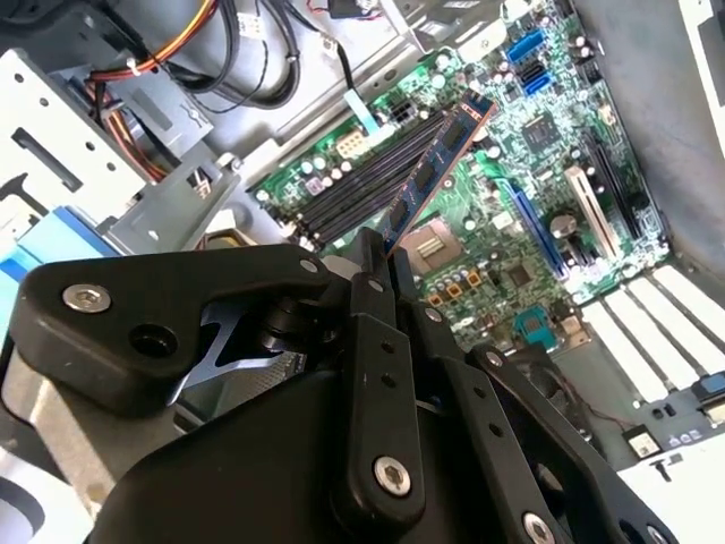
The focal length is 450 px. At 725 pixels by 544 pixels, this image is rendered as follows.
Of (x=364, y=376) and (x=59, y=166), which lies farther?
(x=59, y=166)

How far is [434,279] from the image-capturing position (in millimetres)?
378

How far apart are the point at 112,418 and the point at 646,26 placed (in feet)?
0.91

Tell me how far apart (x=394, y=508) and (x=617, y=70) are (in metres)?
0.31

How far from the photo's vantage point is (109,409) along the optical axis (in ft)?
0.21

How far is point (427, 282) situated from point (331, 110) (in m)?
0.16

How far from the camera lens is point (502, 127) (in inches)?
12.35

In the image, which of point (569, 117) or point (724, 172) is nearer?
point (724, 172)

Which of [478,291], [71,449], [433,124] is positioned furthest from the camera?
[478,291]

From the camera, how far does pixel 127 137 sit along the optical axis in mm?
303

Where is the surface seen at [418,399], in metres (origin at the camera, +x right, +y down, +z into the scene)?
(0.013, 0.029, 0.101)

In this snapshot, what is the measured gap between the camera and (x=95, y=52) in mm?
257

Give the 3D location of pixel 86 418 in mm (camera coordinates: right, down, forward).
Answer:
(-39, 21, 63)

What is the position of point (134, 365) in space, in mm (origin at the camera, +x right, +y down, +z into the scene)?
(-33, 14, 64)

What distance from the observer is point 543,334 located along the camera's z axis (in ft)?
1.23

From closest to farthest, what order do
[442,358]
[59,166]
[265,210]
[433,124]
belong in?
[442,358], [59,166], [433,124], [265,210]

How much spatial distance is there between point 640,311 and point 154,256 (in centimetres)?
37.5

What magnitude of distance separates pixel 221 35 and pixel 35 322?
0.940 ft

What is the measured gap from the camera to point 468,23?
0.582ft

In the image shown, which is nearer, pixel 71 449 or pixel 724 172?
pixel 71 449

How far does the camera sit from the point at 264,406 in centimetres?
7.2

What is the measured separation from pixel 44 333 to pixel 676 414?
0.34 metres

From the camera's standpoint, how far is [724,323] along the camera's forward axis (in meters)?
0.30
